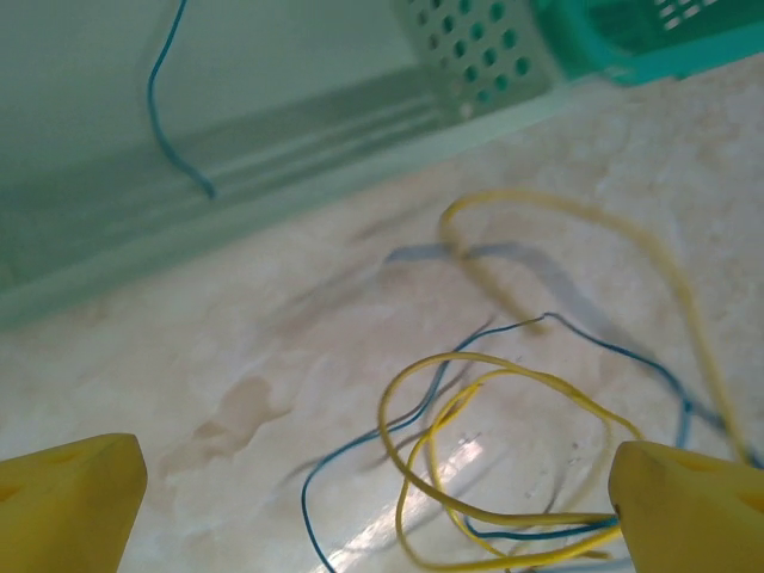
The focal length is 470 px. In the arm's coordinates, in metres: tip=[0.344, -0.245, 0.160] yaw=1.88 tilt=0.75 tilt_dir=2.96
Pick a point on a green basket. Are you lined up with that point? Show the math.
Green basket: pixel (633, 41)
Where the gripper would land, going straight down: (254, 414)
Error right in the picture ≈ 0.271 m
Error up in the picture ≈ 0.279 m
Picture right, in the arm's axes = (cos(yaw), sin(yaw)) = (cos(1.88), sin(1.88)) = (-0.304, 0.953)
Picture up, in the arm's axes = (-sin(yaw), cos(yaw)) = (-0.953, -0.304)
Move = error right × picture right + error up × picture up = 0.271 × (-0.304, 0.953) + 0.279 × (-0.953, -0.304) = (-0.348, 0.173) m
Goal = tip + move = (0.344, -0.245) + (-0.348, 0.173) = (-0.004, -0.072) m
Distance to move = √((-0.348)² + 0.173²) = 0.389 m
Lined up (within 0.02 m)? 0.389 ≥ 0.02, so no
